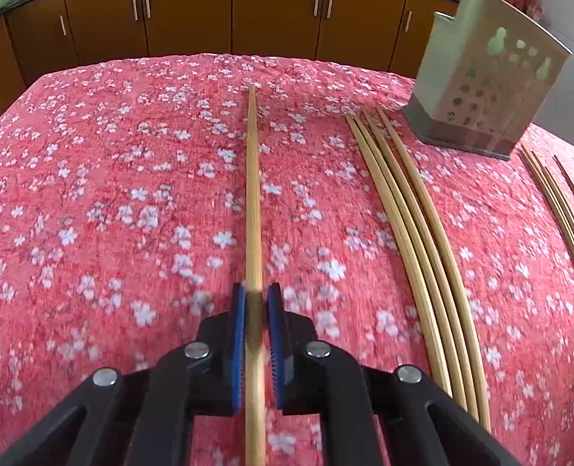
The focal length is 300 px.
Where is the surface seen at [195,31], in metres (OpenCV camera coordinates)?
(-0.369, -0.863, 1.013)

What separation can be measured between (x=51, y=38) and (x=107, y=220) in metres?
1.502

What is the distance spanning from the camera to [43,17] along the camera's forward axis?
72.2cm

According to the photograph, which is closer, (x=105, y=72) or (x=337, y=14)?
(x=105, y=72)

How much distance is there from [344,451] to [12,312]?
0.535ft

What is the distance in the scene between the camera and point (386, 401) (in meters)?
0.069

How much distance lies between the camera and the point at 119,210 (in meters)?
0.149

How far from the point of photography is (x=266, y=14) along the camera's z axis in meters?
0.998

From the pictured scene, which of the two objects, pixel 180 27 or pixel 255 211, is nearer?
pixel 255 211

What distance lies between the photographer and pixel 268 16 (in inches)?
39.56

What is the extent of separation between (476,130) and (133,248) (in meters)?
0.282

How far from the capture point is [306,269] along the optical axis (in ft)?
0.475

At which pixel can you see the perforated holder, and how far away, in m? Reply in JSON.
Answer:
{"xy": [483, 90], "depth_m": 0.183}

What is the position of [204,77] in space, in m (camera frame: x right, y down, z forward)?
(-0.076, -0.149, 0.249)

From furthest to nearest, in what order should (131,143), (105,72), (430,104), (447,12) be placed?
1. (447,12)
2. (105,72)
3. (430,104)
4. (131,143)

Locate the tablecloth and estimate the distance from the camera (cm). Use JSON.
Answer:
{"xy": [63, 220], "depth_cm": 13.9}

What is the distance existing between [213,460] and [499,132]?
321mm

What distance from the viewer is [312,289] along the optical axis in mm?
139

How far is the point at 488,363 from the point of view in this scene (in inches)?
4.85
